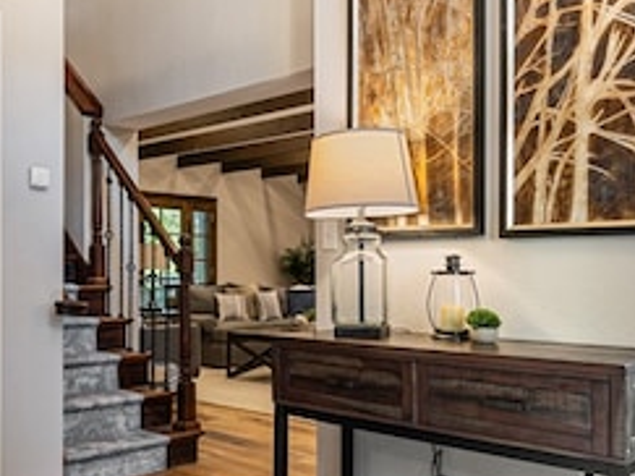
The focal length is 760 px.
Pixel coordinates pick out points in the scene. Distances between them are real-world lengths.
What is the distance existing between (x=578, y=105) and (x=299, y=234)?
9.15 metres

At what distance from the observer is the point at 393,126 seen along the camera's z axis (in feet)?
10.2

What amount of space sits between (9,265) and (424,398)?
1770 millimetres

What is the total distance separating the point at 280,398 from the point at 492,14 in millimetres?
1587

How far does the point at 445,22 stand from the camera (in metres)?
2.96

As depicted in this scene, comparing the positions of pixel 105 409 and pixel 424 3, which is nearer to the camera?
pixel 424 3

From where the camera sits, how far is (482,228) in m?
2.87

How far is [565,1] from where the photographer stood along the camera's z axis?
8.77 feet

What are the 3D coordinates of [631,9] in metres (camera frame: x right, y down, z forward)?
(0.96, -0.70, 2.54)

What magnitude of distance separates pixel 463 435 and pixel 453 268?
0.62 meters

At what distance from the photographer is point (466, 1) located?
291 cm

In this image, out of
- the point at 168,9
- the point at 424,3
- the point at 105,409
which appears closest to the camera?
the point at 424,3

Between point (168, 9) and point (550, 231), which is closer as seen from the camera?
point (550, 231)

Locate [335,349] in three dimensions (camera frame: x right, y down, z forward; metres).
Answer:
(0.05, 0.39, 2.63)

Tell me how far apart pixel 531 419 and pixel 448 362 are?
29 cm

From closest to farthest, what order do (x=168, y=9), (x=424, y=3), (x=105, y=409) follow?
(x=424, y=3)
(x=105, y=409)
(x=168, y=9)

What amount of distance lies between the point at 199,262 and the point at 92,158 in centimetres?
548

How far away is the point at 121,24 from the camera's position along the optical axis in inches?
209

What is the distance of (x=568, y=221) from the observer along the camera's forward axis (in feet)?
8.67

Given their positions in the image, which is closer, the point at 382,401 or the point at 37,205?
the point at 382,401

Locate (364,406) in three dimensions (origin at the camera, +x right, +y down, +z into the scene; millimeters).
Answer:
(146, 569, 2541)

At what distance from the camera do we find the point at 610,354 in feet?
7.51

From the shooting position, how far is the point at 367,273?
316cm
